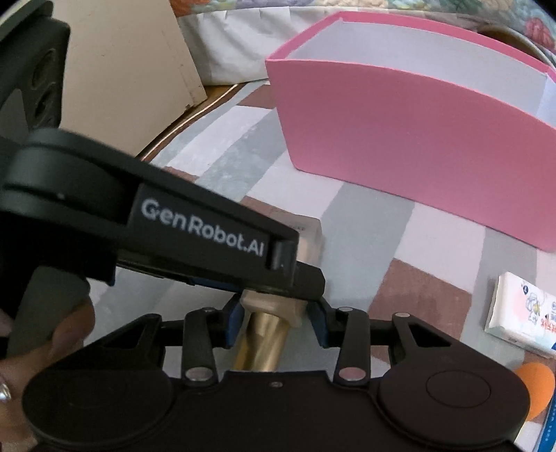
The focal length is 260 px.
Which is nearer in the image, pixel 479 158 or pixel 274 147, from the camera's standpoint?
pixel 479 158

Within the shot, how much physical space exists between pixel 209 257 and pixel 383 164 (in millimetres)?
165

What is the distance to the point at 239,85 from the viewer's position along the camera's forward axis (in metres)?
0.375

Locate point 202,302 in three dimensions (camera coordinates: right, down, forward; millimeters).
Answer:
(-53, 45, 179)

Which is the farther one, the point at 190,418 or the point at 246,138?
the point at 246,138

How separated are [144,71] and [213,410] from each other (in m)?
0.374

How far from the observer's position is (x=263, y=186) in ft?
0.749

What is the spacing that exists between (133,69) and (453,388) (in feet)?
1.303

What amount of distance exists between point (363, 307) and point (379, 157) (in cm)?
11.3

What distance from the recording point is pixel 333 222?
0.195 m

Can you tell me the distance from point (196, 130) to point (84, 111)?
0.155 m

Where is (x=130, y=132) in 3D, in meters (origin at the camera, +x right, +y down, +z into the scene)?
(-0.194, -0.143, 0.286)

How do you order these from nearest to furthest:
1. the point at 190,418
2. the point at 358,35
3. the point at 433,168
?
the point at 190,418 < the point at 433,168 < the point at 358,35

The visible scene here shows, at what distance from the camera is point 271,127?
279 millimetres

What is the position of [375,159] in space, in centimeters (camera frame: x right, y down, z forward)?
(7.8, -6.3, 18.5)

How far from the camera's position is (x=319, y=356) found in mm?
145

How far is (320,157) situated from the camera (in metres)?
0.210

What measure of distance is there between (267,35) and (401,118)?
0.983 feet

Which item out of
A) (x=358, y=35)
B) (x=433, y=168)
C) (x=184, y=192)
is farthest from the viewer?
(x=358, y=35)

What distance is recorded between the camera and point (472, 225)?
0.166 metres

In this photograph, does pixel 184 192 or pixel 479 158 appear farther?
pixel 479 158

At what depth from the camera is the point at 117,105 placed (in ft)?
0.823

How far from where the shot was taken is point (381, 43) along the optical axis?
0.786 feet
